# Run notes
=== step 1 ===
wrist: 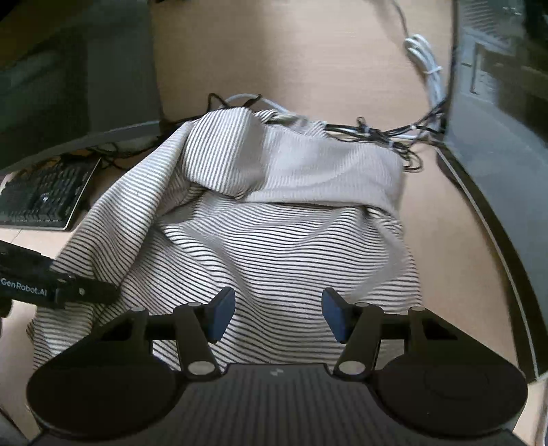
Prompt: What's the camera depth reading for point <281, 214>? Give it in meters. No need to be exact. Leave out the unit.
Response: 0.27

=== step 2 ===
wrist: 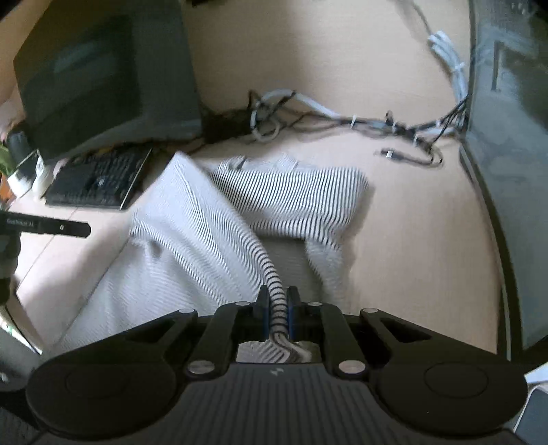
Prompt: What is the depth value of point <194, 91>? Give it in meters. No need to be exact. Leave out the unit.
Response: 0.31

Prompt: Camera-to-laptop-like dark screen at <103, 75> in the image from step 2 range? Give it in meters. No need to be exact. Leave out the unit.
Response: 0.31

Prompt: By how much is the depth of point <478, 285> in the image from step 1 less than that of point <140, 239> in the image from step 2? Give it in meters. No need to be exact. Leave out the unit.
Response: 0.12

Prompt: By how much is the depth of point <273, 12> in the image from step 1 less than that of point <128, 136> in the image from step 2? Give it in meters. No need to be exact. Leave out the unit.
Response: 0.07

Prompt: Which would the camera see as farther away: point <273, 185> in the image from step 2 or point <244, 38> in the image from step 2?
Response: point <244, 38> in the image from step 2

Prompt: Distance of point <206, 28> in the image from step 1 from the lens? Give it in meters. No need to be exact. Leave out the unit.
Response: 0.34

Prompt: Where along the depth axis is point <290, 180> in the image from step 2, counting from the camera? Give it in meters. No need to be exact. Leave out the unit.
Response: 0.31

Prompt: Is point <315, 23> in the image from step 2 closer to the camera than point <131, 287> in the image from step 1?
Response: No.

